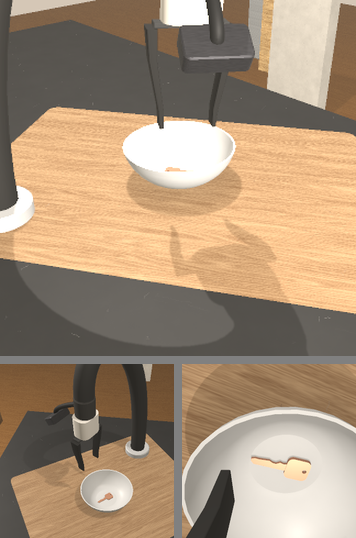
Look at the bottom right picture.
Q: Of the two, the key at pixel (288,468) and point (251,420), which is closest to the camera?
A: That would be point (251,420).
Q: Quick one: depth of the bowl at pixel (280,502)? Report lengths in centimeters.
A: Its depth is about 31.4 centimeters.
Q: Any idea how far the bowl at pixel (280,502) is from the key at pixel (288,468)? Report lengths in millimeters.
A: I get 45 millimeters.
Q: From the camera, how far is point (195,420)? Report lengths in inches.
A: 10.7 inches.
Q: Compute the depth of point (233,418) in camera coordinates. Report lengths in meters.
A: 0.269 meters, roughly.
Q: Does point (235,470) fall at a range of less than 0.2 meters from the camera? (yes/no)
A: no
